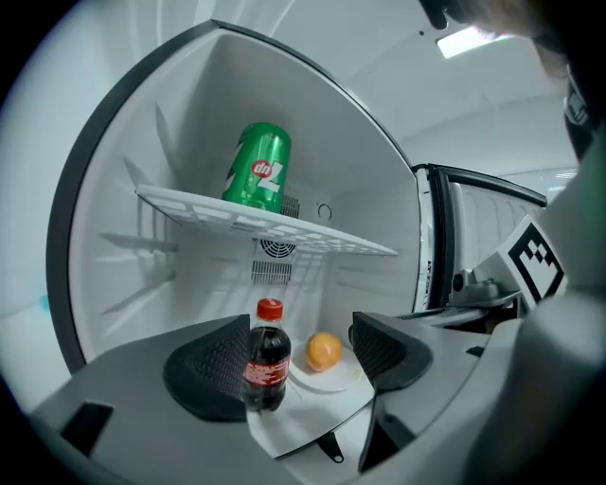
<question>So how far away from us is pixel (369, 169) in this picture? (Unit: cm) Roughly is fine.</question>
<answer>24 cm or so.</answer>
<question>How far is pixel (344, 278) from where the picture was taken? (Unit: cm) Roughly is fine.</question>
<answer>34 cm, roughly.</answer>
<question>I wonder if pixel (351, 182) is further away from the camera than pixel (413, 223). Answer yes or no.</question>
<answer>Yes</answer>
